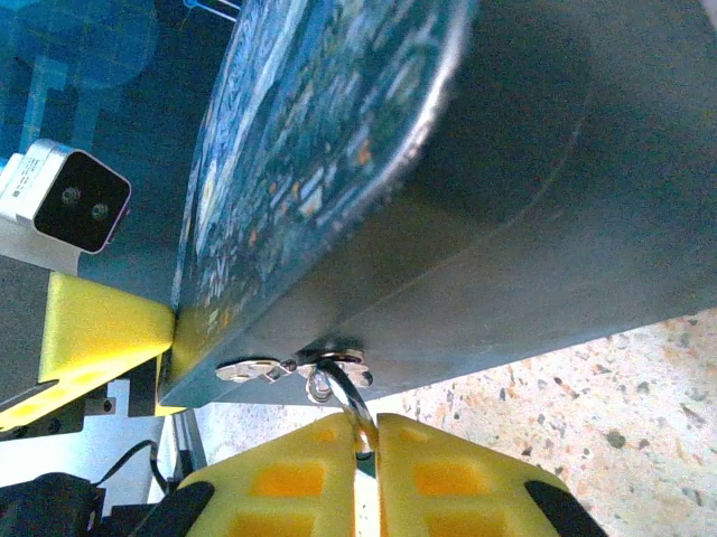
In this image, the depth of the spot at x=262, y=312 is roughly 2.6in.
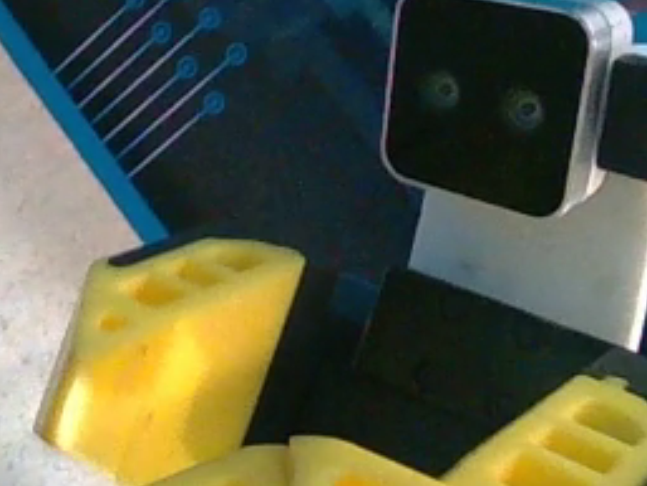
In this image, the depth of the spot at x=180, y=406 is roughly 6.8in.
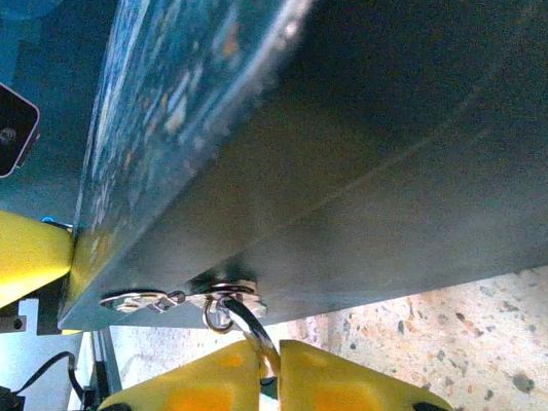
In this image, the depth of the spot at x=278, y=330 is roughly 5.9in.
